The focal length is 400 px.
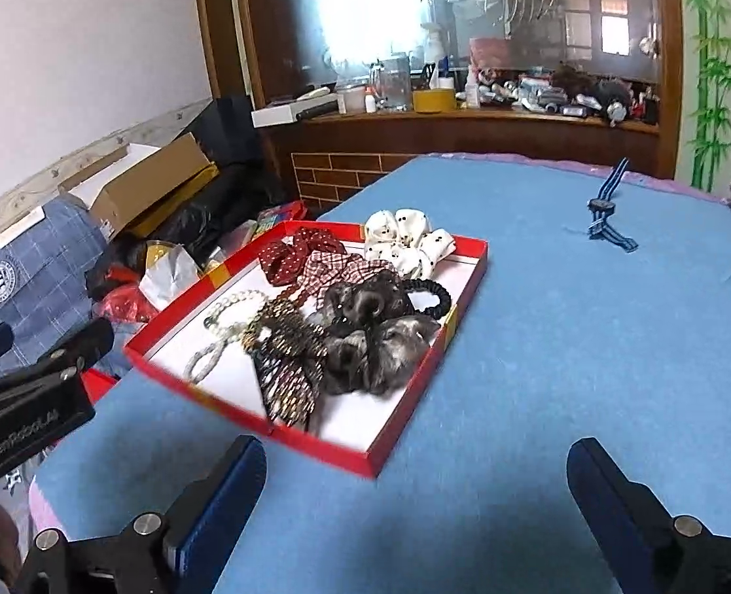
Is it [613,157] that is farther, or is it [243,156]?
[243,156]

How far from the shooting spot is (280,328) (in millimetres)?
258

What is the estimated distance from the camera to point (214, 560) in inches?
2.81

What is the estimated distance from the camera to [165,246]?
36.47 inches

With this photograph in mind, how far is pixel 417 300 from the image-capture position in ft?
1.199

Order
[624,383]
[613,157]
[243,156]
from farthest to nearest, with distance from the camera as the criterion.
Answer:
[243,156] → [613,157] → [624,383]

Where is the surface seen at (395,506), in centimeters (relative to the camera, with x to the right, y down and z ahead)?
(1.5, 11.9, 20.7)

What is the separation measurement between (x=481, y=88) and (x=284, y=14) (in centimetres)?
85.0

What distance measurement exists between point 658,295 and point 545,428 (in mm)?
218

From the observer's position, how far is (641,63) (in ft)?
2.263

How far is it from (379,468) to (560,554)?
11.8 cm

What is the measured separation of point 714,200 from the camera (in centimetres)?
51.4

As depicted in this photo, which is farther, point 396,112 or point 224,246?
point 224,246

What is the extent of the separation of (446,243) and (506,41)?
85.6 centimetres

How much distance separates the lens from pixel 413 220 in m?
0.405

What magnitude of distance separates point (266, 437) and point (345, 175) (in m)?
1.037

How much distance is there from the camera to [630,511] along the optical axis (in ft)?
0.205

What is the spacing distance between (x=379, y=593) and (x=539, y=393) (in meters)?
0.172

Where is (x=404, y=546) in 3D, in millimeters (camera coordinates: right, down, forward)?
(17, 133, 185)

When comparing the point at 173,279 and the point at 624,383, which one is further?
the point at 173,279

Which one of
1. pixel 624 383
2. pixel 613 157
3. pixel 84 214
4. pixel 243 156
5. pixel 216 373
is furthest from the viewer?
pixel 243 156

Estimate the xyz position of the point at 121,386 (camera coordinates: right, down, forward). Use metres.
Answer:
(-0.244, 0.081, 0.337)

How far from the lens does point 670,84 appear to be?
0.588 metres
